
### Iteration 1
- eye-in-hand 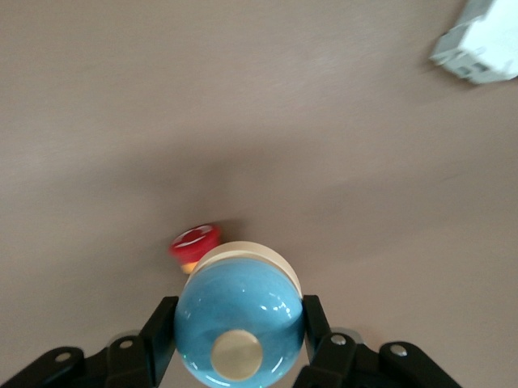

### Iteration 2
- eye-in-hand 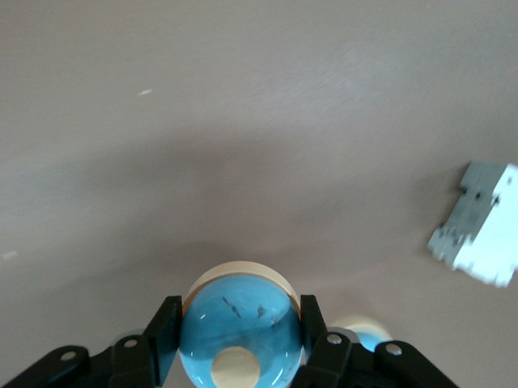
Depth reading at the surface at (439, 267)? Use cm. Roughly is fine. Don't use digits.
twenty-five centimetres
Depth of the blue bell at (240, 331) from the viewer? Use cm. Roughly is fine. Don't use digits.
thirteen centimetres
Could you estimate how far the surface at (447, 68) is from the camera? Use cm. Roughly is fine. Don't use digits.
twenty-two centimetres
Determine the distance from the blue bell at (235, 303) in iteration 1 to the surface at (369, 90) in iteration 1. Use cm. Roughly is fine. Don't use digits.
eighteen centimetres
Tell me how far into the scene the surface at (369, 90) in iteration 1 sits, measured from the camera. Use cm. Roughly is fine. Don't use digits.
twenty-three centimetres
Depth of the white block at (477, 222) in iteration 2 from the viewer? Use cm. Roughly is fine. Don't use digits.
twenty-one centimetres
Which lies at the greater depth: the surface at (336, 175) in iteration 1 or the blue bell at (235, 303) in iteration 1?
the surface at (336, 175) in iteration 1
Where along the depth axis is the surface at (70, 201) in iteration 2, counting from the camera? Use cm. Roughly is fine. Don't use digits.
twenty-four centimetres
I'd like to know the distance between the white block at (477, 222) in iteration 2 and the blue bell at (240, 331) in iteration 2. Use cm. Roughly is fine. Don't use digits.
eighteen centimetres
